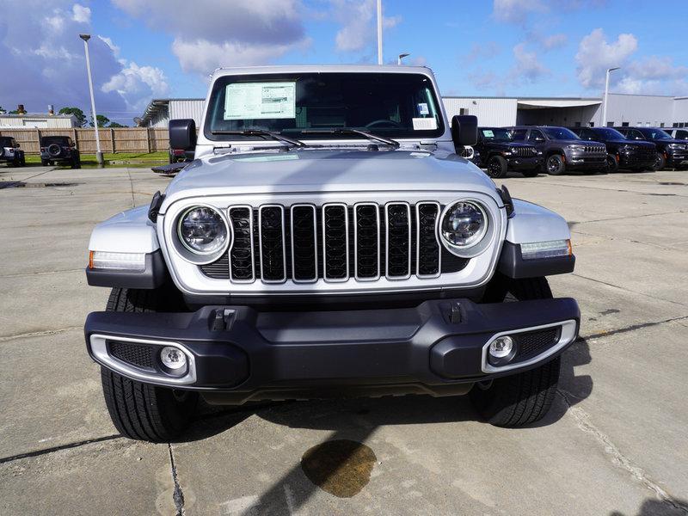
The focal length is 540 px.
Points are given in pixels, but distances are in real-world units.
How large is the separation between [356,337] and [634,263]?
5234mm

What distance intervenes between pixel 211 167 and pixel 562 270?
1670 mm

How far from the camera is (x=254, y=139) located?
332cm

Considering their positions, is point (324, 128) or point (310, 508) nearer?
point (310, 508)

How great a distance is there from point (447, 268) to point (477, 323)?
0.30 metres

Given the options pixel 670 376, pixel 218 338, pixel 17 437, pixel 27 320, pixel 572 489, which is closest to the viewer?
pixel 218 338

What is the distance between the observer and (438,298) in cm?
226

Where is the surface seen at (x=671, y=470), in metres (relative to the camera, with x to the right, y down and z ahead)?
(1.46, 0.95, 2.41)

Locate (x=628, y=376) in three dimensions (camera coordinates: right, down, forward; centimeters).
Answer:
(175, 73, 332)

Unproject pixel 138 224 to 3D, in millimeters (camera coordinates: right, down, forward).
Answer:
(-884, -146, 2330)

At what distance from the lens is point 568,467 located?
8.03ft

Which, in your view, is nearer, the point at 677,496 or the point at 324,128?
the point at 677,496

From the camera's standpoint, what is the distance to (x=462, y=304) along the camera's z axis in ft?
6.97

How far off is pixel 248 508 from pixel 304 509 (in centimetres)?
23

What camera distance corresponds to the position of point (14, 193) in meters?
14.4

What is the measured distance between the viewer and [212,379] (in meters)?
1.98

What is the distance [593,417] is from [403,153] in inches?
68.0

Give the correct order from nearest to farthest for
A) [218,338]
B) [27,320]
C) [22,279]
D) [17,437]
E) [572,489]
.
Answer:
1. [218,338]
2. [572,489]
3. [17,437]
4. [27,320]
5. [22,279]

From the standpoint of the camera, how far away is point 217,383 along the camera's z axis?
199 centimetres

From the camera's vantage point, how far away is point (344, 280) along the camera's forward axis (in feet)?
7.22

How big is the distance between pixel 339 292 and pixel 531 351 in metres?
0.82

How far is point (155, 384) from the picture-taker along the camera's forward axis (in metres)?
2.09

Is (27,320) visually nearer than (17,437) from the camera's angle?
No
